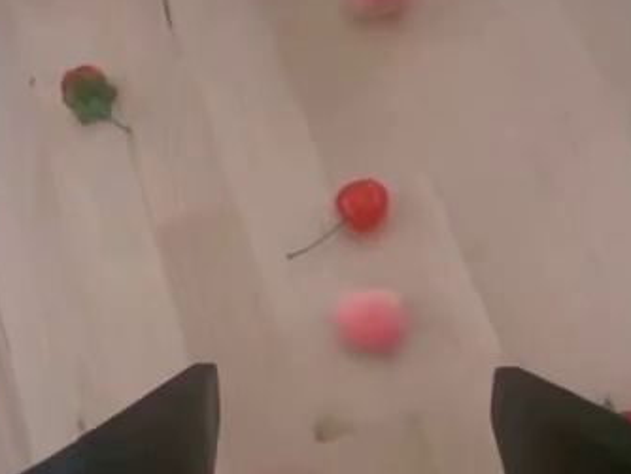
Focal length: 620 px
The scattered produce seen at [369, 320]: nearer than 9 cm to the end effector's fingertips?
nope
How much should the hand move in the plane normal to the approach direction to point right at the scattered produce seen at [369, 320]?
right 1.5 cm, down 4.9 cm
